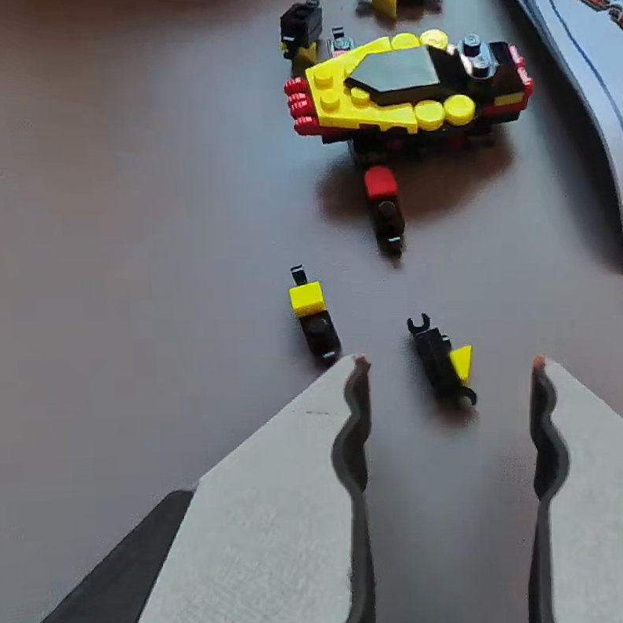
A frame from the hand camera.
Depth of the spot at (574,149) from the viewer?
Measured from the camera, the spot at (574,149) is 18.6 cm away.

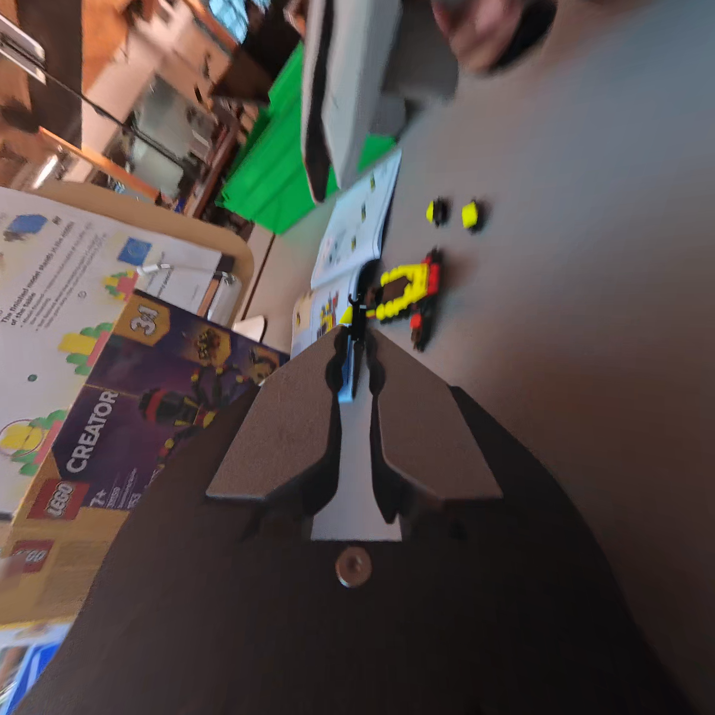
Depth of the board @ (77,270) from the viewer?
Measured from the camera, the board @ (77,270) is 29.9 cm away.

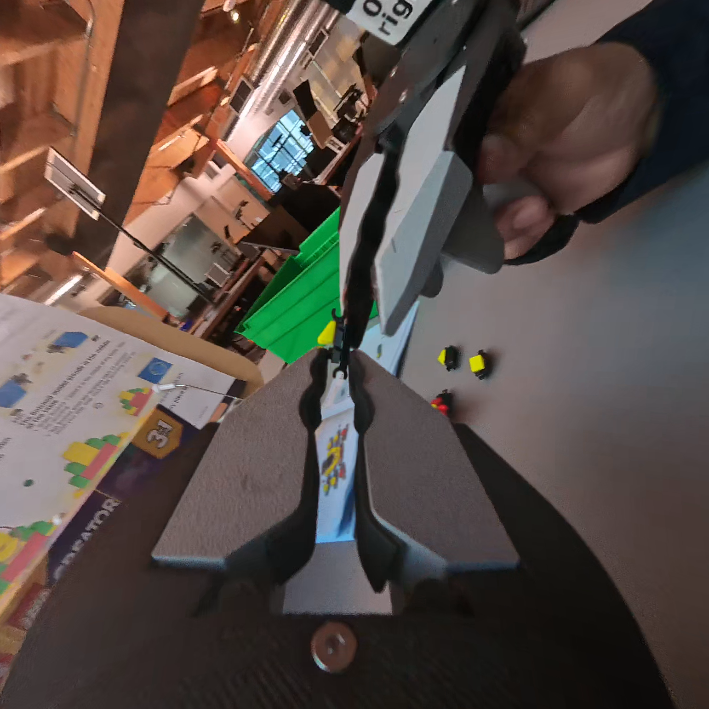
Depth of the green bin @ (308,300) from the viewer?
Measured from the camera, the green bin @ (308,300) is 47.5 cm away.

